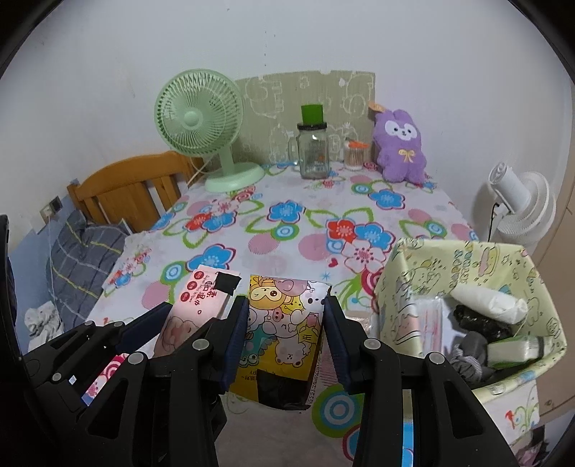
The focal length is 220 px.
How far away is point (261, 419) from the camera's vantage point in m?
0.164

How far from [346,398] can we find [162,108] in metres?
0.593

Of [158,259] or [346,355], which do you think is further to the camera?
[158,259]

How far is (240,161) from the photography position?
2.193ft

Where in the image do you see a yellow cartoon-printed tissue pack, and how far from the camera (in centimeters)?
[284, 323], 11.0 centimeters

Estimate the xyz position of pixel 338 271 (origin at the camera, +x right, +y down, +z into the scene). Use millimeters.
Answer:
(73, 34, 299)

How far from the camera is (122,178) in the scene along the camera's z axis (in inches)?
27.77

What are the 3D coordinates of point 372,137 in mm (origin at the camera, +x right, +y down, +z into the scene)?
(233, -292, 509)

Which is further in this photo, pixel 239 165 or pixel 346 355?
pixel 239 165

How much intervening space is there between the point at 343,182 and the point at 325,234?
20.8cm

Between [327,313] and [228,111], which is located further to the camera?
[228,111]

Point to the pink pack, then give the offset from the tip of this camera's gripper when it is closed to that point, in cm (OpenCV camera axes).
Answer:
(193, 305), offset (-6.6, 0.5, 1.4)

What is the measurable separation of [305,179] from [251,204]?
0.159 m

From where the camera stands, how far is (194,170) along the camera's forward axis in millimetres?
659

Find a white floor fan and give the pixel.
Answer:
[521, 208]

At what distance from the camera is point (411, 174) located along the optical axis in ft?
1.513

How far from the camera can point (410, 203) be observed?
1.341 ft

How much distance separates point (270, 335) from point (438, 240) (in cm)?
18.0

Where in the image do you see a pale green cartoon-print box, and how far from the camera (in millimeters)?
[405,287], 148 millimeters

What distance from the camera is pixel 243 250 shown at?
35.5 cm

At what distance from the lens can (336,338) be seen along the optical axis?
0.087 m
